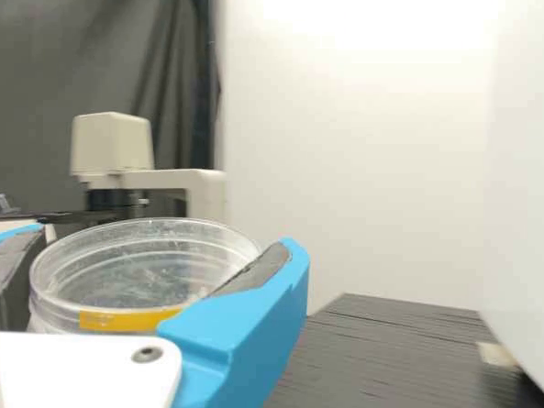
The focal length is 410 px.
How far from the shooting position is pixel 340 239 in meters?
1.223

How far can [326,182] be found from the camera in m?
1.244

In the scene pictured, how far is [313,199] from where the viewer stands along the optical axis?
1.261 metres

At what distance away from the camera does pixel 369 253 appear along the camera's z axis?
118.6cm
